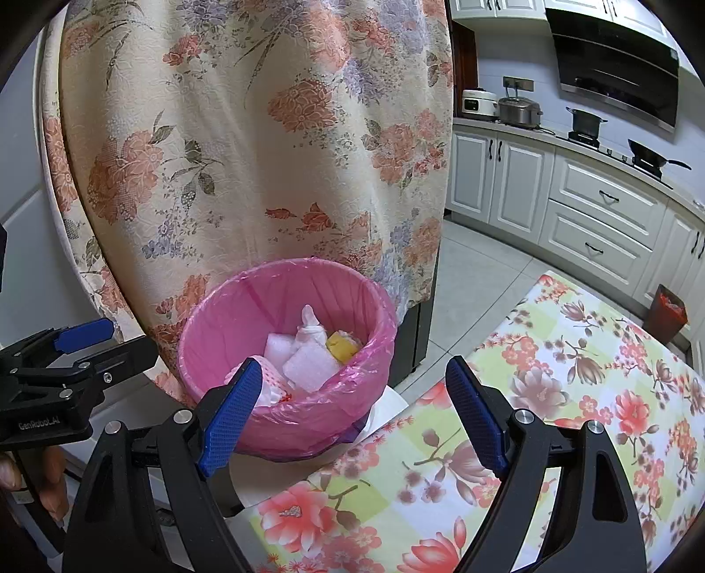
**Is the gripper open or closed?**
It is open.

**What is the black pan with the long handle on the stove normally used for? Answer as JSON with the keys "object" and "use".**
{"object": "pan", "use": "cooking food"}

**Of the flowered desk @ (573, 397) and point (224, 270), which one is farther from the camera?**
point (224, 270)

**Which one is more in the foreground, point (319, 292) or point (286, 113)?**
point (286, 113)

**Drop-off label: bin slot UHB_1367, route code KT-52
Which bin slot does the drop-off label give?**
The label gives bin slot UHB_1367.

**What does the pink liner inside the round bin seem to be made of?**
The pink liner seems to be made of thin plastic.

